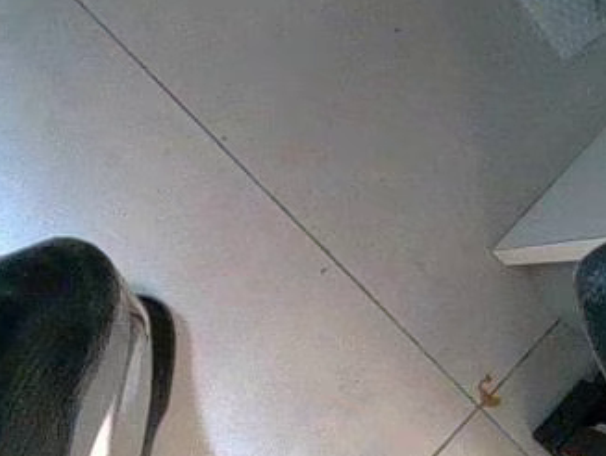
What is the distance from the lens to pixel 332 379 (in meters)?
0.648

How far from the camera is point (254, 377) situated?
64.1 cm

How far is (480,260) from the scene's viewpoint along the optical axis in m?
0.665

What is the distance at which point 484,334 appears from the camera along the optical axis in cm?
66.3

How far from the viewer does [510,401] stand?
66.4 cm

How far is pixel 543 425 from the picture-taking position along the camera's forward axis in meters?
0.658

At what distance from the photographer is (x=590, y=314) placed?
0.329ft

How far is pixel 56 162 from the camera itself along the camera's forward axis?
2.049 ft

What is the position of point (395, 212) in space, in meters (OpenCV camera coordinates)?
(0.080, -0.014, 0.657)

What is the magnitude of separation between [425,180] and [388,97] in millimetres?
80

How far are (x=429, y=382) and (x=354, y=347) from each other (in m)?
0.072

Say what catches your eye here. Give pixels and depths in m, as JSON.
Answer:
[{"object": "floor", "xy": [325, 104], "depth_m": 0.652}]

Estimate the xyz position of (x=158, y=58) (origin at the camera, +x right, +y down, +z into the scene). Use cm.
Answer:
(-12.4, -14.5, 63.6)

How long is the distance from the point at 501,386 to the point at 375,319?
12.7cm

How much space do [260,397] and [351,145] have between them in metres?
0.230
